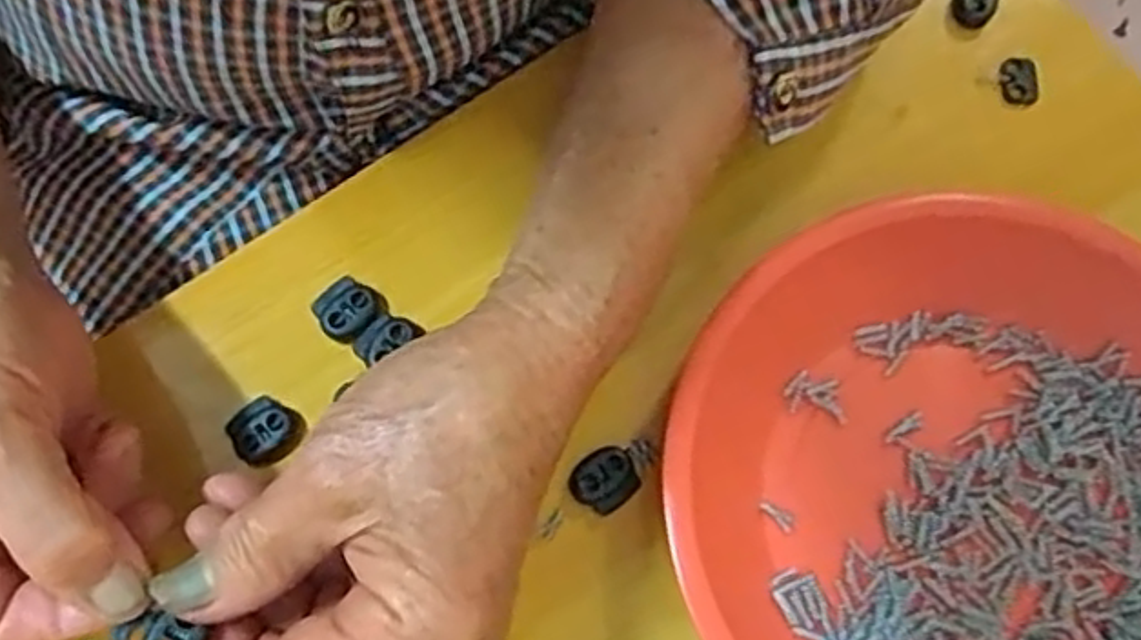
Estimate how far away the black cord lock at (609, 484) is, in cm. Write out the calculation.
Edge pixels: (575, 501), (635, 459)
Real size: about 2.4 cm
Size in pixels = sqrt((635 - 575)^2 + (501 - 459)^2) = 73 px
Focal length: about 1030 px
Depth = focal length * real size / size in pixels = 1030 * 2.4 / 73 = 33.9 cm
